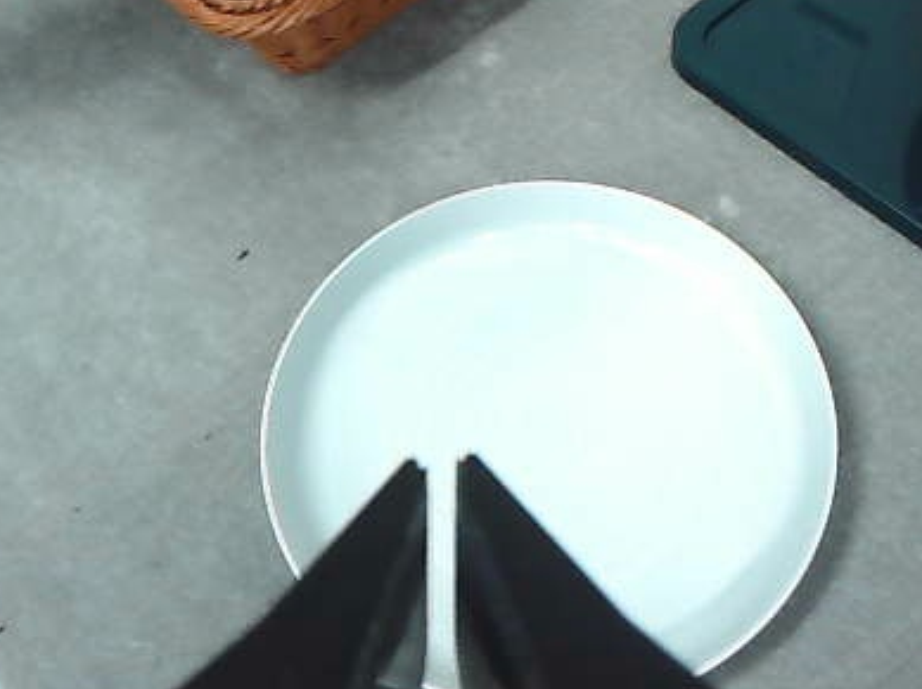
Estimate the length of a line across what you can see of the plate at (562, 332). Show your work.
Physical size ≈ 18.6 cm
Edges: (261, 467), (831, 402)
Apparent size = √((831 - 261)² + (467 - 402)²) = 574 px
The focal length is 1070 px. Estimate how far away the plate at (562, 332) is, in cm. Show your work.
Distance from the camera = focal length × physical size / apparent size = 1070 × 18.6 / 574 = 34.7 cm
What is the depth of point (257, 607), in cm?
34.6
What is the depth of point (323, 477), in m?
0.361
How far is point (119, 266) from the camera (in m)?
0.429
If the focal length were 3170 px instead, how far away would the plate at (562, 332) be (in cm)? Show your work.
Distance from the camera = focal length × physical size / apparent size = 3170 × 18.6 / 574 = 102.7 cm
